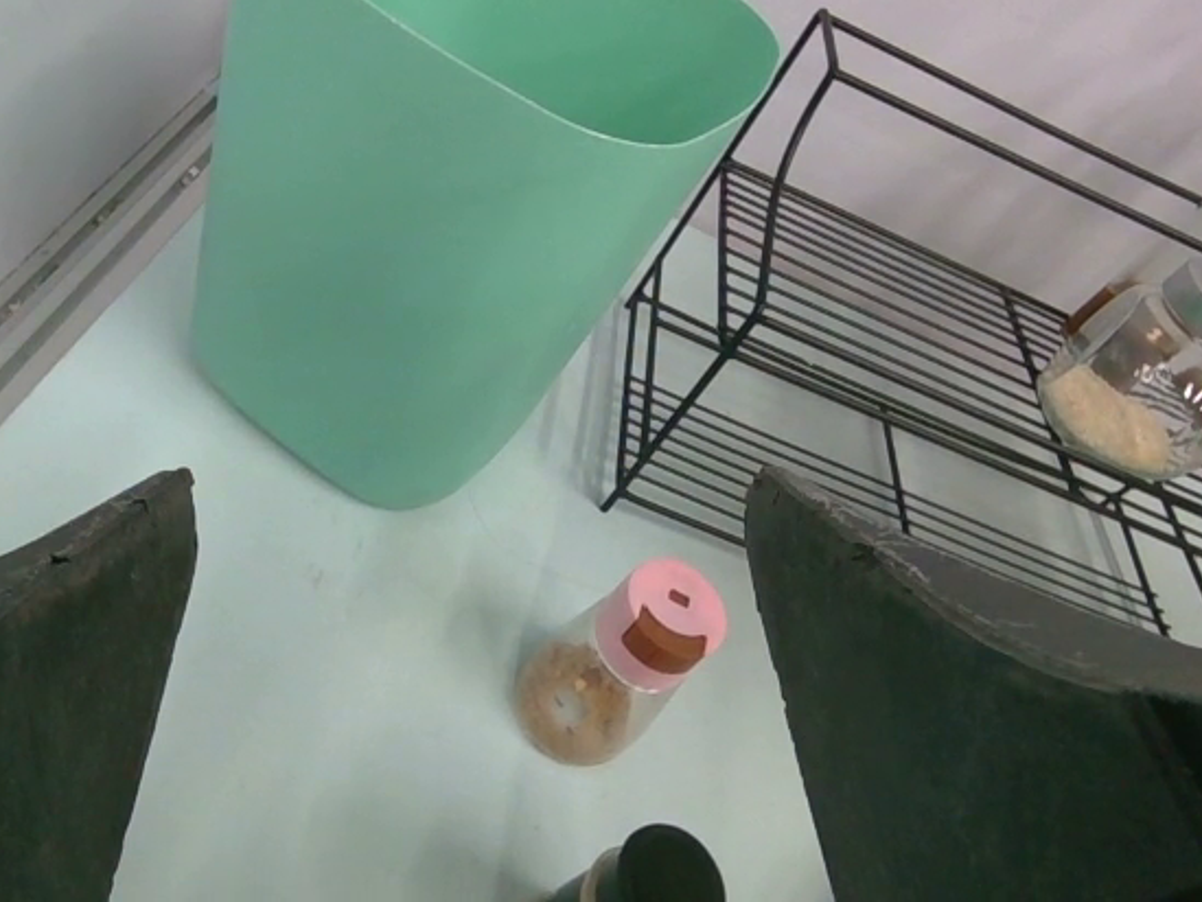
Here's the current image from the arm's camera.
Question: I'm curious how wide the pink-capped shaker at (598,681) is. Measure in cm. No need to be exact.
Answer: 5 centimeters

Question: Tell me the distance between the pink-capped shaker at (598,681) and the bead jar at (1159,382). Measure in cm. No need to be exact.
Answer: 34 centimeters

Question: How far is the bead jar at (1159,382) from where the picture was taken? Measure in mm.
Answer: 487 millimeters

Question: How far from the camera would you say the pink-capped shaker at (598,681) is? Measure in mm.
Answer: 409 millimeters

